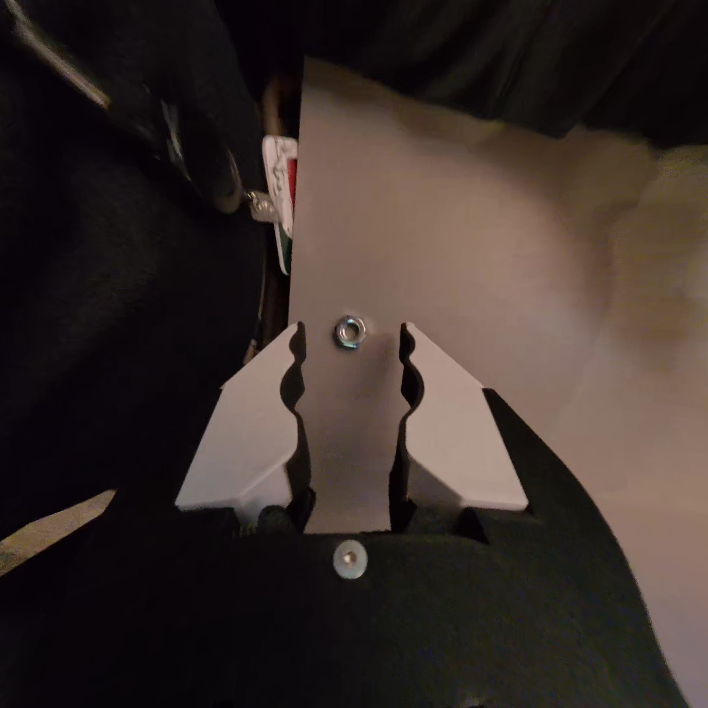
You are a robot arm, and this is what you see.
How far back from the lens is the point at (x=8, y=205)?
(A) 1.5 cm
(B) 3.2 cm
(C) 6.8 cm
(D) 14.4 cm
(C) 6.8 cm
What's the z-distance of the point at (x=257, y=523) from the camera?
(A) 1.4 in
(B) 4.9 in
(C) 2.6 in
(C) 2.6 in
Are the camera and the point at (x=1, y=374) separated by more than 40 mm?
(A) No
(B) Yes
(B) Yes
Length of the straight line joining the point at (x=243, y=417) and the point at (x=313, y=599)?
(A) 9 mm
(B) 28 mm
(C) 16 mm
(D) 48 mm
(D) 48 mm
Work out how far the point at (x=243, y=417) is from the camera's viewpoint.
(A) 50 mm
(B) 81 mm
(B) 81 mm
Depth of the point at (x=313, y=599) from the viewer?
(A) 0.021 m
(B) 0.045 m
(B) 0.045 m
